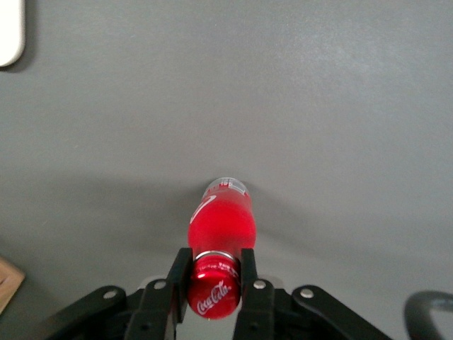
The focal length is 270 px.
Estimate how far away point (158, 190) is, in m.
0.333
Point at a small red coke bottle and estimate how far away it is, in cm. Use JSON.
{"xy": [222, 229], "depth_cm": 17.1}
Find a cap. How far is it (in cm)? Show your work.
Pixel: (214, 286)
Edges: (214, 251), (214, 319)
Size in pixels = 319 - 251 = 68 px
True size ≈ 3.1 cm
Distance from the camera = focal length · true size / size in pixels = 270 · 3.1 / 68 = 12.3 cm
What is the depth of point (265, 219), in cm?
33.5
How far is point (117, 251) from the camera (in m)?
0.350
